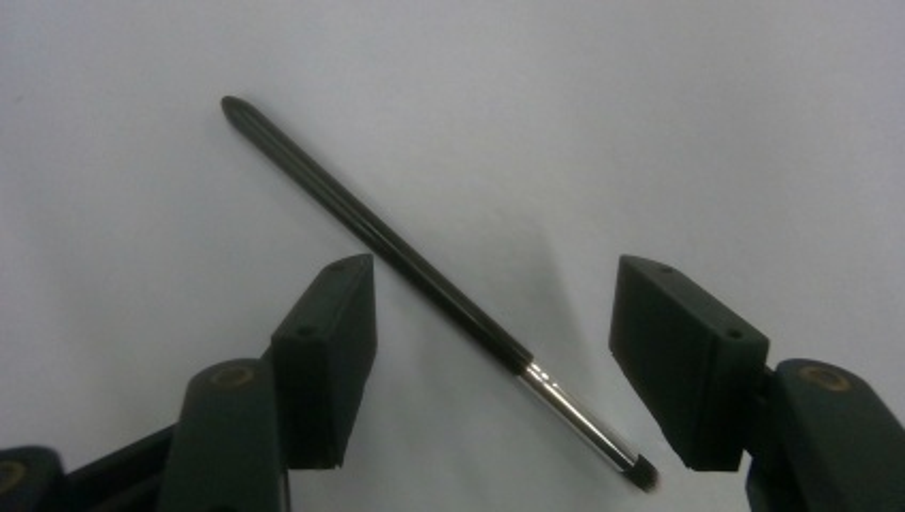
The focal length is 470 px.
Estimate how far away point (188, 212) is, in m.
0.125
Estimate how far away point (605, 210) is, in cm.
13.5
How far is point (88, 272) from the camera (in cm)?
12.3
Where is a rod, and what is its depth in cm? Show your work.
Location: (513, 357)
Opposite edges: (223, 98), (655, 483)
Apparent size = sqrt((655 - 223)^2 + (483 - 98)^2) = 579 px
Actual size ≈ 16.2 cm
Depth = focal length * actual size / apparent size = 470 * 16.2 / 579 = 13.2 cm
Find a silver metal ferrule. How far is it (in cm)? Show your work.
Location: (536, 378)
Opposite edges: (526, 369), (631, 466)
Apparent size = sqrt((631 - 526)^2 + (466 - 369)^2) = 143 px
Actual size ≈ 4.3 cm
Depth = focal length * actual size / apparent size = 470 * 4.3 / 143 = 14.1 cm
